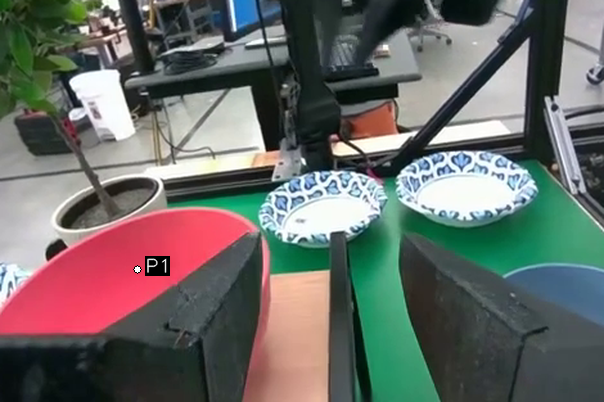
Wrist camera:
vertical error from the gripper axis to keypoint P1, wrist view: 10 centimeters down.
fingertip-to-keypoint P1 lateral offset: 12 centimeters left.
